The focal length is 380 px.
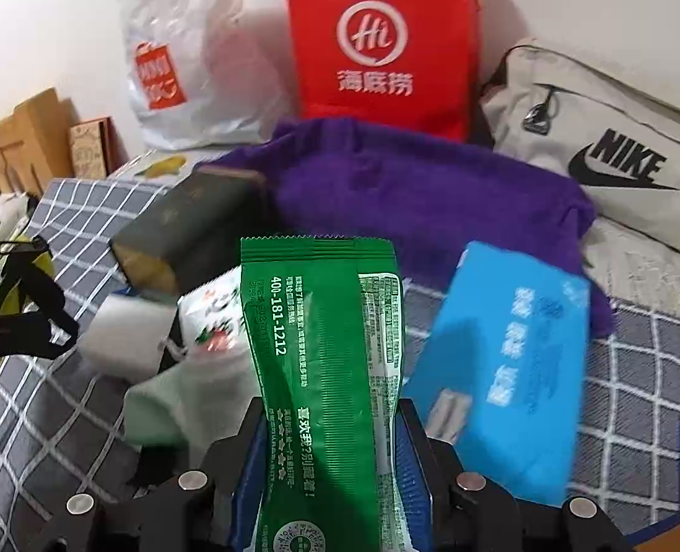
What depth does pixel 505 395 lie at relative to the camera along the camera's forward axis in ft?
0.496

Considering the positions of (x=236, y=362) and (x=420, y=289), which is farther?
(x=420, y=289)

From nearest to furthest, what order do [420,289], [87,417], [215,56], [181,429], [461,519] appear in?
1. [461,519]
2. [181,429]
3. [87,417]
4. [420,289]
5. [215,56]

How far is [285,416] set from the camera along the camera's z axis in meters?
0.107

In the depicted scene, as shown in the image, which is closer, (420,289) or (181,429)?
(181,429)

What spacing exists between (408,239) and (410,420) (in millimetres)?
191

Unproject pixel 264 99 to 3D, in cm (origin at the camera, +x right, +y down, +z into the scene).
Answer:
(-10.2, -24.7, 48.3)

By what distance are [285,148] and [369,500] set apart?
0.406 meters

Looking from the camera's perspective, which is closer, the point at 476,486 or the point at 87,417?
the point at 476,486

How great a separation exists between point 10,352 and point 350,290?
156 millimetres

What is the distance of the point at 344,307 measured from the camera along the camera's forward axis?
125mm

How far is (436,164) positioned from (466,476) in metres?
0.404

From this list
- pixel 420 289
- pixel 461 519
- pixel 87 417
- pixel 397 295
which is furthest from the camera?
pixel 420 289

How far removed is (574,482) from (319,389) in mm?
171

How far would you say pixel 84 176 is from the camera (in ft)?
2.636

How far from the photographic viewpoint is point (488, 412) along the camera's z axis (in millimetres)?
146

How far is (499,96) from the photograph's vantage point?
40.8cm

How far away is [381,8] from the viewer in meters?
0.363

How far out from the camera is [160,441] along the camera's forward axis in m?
0.176

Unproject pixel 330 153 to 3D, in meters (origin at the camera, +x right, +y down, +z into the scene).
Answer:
(-0.011, -0.153, 0.457)

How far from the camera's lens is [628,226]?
0.357m

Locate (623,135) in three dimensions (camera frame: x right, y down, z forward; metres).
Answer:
(0.309, -0.162, 0.313)

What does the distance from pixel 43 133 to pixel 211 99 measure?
0.642 meters
